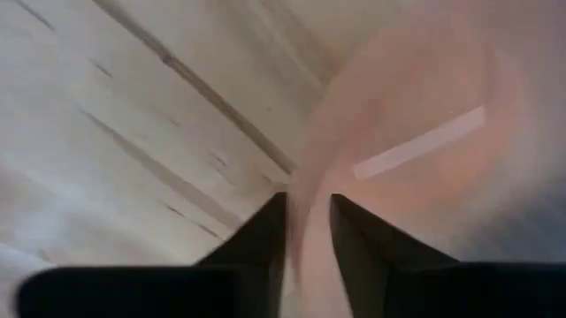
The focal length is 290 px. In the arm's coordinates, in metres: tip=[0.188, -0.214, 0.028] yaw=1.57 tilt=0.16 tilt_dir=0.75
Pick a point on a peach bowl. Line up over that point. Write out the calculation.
Peach bowl: pixel (416, 140)
Going straight down, the gripper lands at: (292, 154)
Error right in the image ≈ 0.068 m
Error up in the image ≈ 0.004 m
Image right, in the arm's axes = (cos(yaw), sin(yaw)) = (cos(1.57), sin(1.57)) = (0.001, 1.000)
Image up, in the arm's axes = (-sin(yaw), cos(yaw)) = (-1.000, 0.001)
Move = error right * image right + error up * image up = 0.068 * (0.001, 1.000) + 0.004 * (-1.000, 0.001) = (-0.004, 0.068) m
New position = tip + move = (0.188, -0.214) + (-0.004, 0.068) = (0.184, -0.146) m
Length of the move = sqrt((-0.004)^2 + 0.068^2) = 0.068 m
Lined up already (within 0.02 m)? 0.068 >= 0.02, so no
